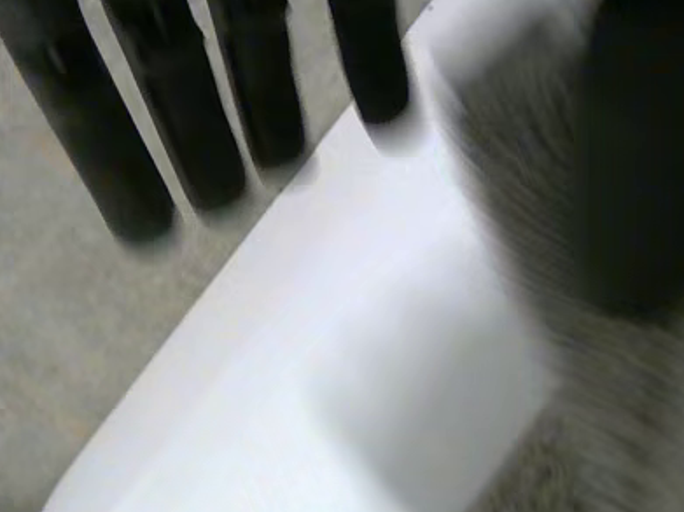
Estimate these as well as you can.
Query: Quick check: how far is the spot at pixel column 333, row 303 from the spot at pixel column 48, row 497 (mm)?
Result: 361
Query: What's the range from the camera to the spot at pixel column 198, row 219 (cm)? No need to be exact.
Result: 55
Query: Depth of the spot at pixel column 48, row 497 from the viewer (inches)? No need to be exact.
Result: 21
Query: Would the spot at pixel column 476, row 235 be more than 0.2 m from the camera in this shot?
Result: yes
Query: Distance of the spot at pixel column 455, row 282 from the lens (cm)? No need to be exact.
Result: 25
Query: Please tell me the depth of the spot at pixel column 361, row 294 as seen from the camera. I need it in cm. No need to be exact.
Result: 31
